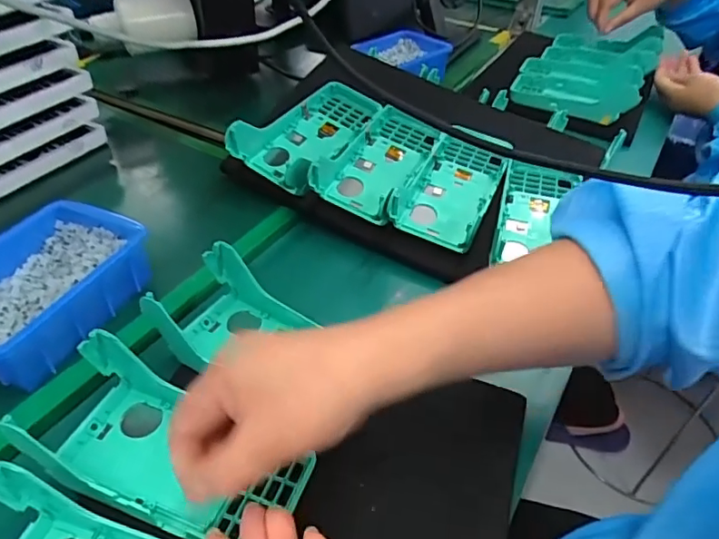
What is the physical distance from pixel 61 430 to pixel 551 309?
1.045 feet

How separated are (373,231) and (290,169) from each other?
9.7cm

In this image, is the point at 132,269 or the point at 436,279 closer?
the point at 132,269

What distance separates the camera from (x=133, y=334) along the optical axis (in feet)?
1.30

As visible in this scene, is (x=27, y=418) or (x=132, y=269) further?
(x=132, y=269)

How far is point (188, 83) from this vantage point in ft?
2.54

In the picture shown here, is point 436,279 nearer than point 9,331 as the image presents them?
No

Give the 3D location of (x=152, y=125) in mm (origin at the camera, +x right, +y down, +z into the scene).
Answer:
(-263, -183, 673)

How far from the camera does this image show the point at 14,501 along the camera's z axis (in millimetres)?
291

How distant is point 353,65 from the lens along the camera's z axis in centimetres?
61.4

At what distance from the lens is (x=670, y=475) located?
1030 millimetres

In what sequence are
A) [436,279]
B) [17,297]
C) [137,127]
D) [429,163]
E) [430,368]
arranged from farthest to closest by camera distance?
[137,127] → [429,163] → [436,279] → [17,297] → [430,368]

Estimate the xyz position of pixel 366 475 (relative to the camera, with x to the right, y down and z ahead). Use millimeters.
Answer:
(4, 134, 345)

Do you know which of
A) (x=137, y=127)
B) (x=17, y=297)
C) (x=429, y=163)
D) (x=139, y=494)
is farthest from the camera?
(x=137, y=127)

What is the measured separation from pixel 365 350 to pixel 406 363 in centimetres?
2.1

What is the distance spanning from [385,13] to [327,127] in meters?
0.28

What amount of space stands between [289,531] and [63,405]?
19.6 cm

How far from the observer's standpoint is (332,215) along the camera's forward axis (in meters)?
0.51

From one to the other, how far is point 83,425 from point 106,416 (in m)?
0.01

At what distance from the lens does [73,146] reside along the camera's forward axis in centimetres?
58.1

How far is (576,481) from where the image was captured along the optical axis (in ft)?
3.68

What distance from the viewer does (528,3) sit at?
3.320ft

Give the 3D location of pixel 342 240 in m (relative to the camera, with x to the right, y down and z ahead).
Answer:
(-0.017, -0.029, 0.522)
